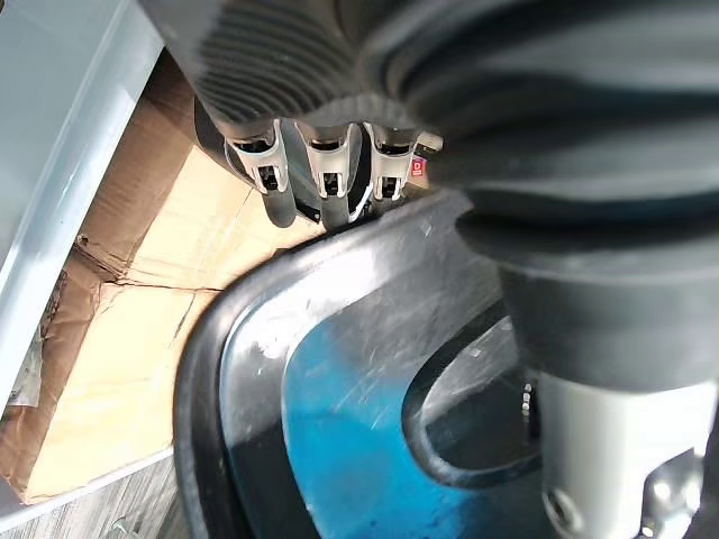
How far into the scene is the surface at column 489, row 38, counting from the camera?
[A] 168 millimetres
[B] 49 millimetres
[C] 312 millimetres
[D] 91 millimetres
[B] 49 millimetres
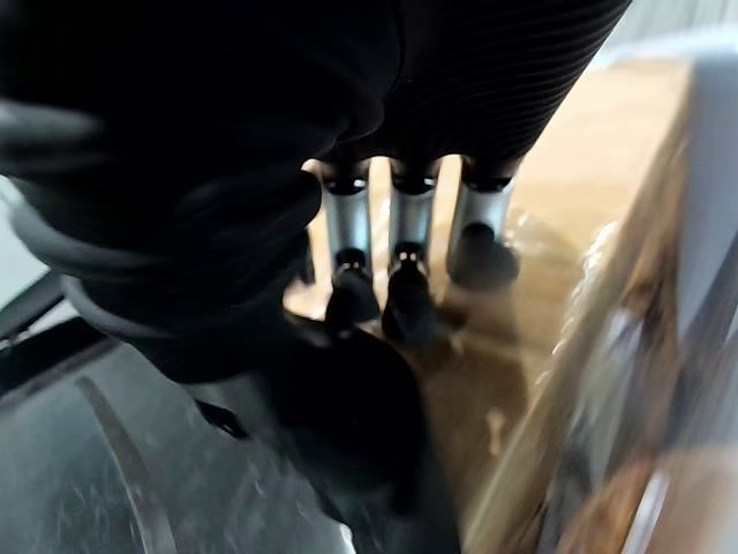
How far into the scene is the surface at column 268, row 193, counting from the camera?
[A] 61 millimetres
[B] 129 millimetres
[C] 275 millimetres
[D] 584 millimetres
[A] 61 millimetres
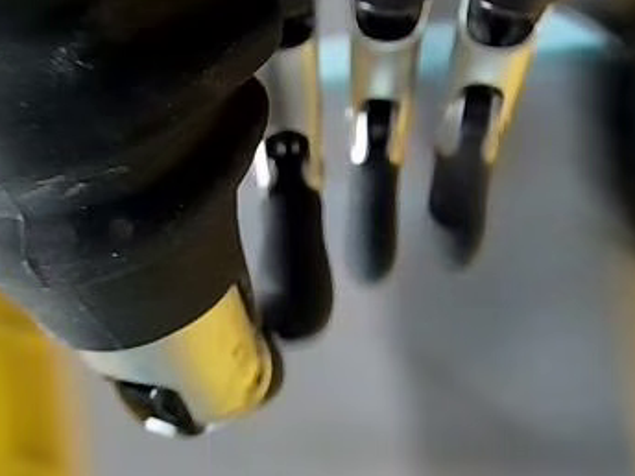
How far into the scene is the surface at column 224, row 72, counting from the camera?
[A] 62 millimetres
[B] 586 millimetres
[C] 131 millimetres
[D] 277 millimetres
[A] 62 millimetres
